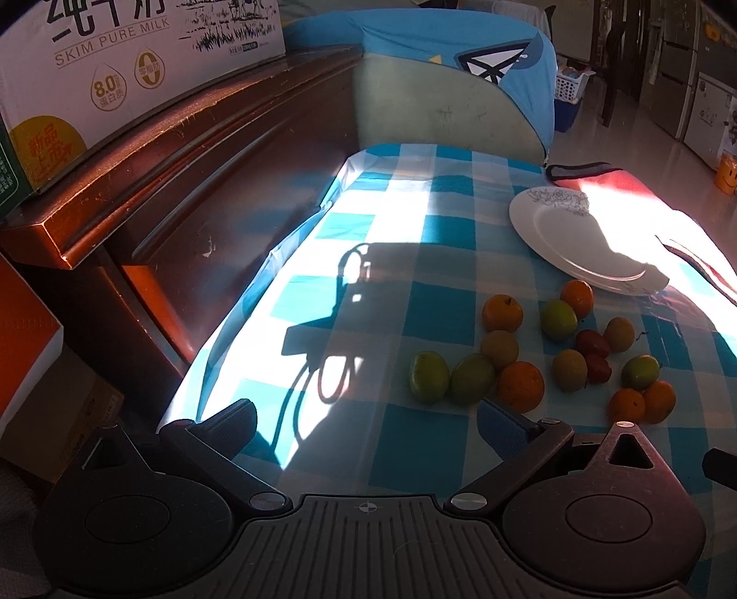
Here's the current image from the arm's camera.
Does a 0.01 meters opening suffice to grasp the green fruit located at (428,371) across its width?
No.
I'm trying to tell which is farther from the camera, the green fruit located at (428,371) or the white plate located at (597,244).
Probably the white plate.
